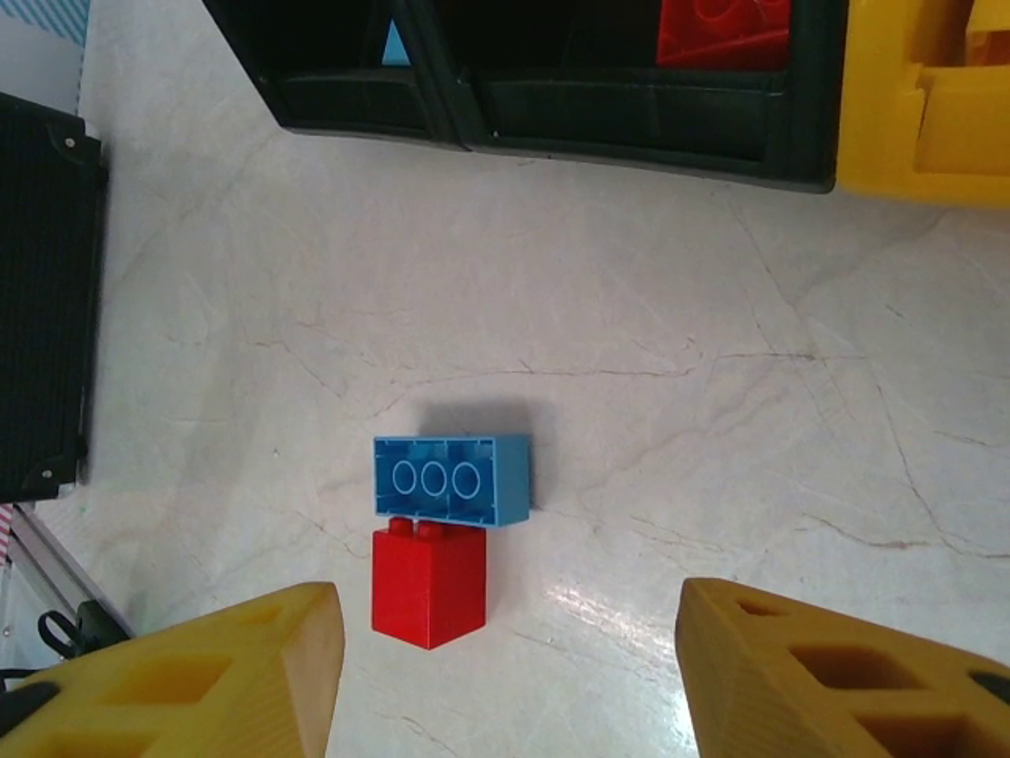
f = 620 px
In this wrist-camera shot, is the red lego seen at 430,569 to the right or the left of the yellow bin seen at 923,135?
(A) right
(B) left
B

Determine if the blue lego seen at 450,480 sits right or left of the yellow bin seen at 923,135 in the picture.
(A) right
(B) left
B

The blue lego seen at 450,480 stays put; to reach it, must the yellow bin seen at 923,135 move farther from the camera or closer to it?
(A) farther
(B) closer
A

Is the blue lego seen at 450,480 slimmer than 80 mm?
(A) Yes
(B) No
A

